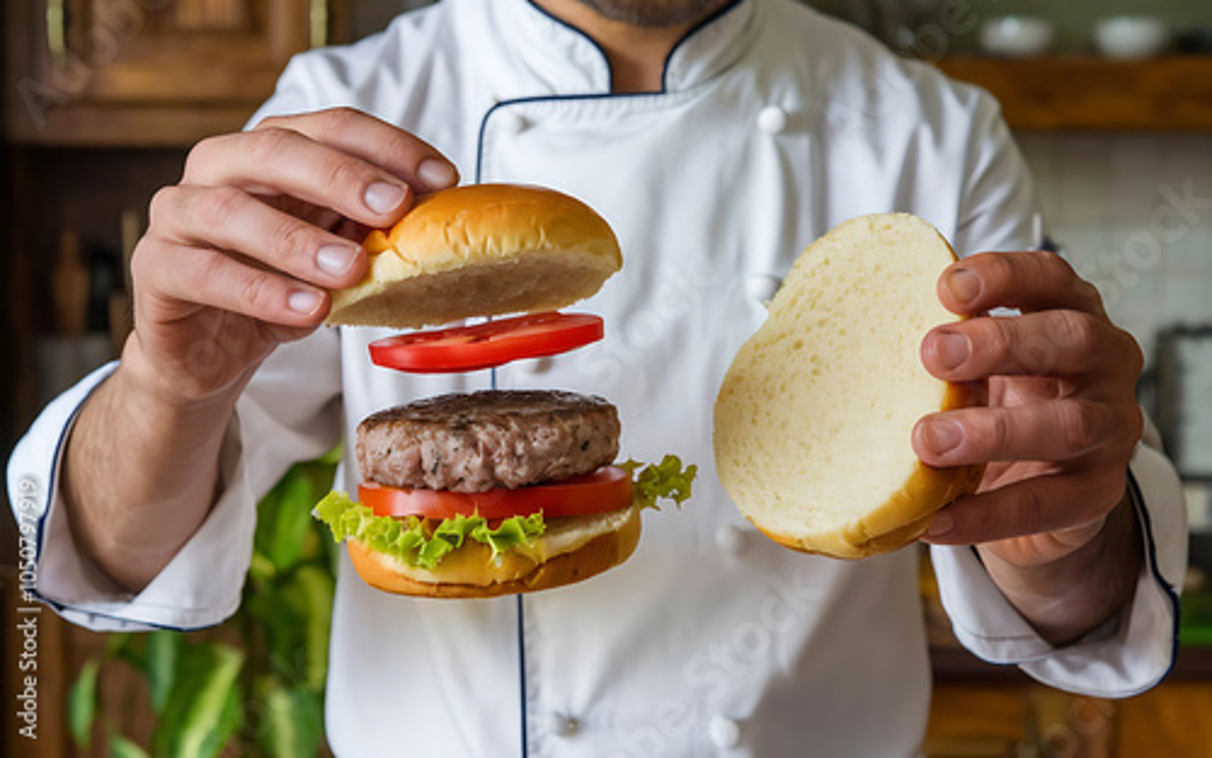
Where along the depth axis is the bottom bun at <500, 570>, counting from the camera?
about 0.674 meters
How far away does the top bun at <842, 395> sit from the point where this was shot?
about 0.717 meters
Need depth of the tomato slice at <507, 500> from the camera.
about 0.696 meters
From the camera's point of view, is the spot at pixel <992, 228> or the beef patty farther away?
the spot at pixel <992, 228>
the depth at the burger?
about 0.692 meters
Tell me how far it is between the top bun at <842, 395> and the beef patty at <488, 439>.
about 0.143 meters
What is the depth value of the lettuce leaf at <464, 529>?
about 0.674 meters
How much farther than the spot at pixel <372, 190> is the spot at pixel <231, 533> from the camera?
about 0.138 meters
